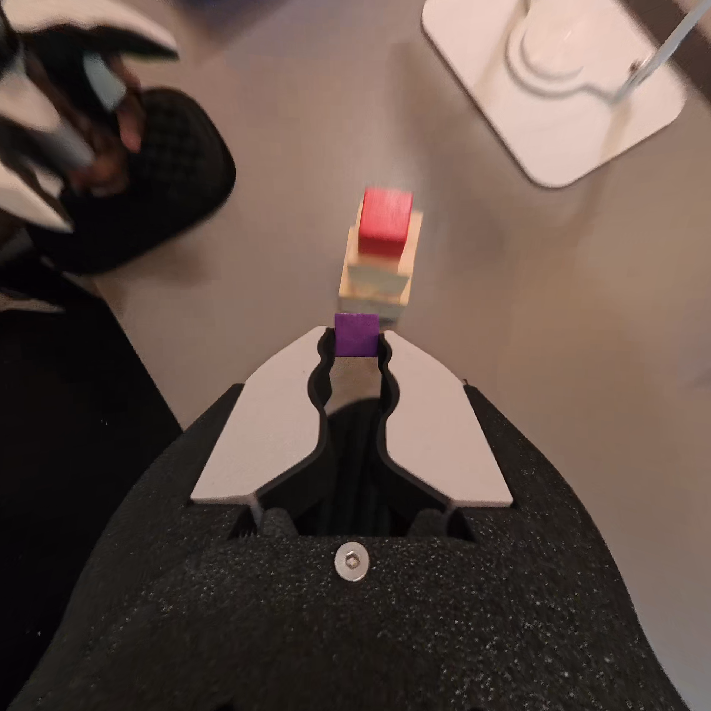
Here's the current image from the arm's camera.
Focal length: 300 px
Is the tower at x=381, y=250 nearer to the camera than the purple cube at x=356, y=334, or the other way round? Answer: The purple cube
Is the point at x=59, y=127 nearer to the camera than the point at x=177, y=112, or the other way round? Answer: The point at x=59, y=127
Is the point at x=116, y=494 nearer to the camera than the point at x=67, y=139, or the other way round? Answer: The point at x=67, y=139
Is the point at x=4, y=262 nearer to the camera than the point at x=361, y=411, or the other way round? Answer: The point at x=361, y=411
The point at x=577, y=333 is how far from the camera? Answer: Roughly 261 mm
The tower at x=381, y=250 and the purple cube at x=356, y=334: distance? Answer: Roughly 59 mm
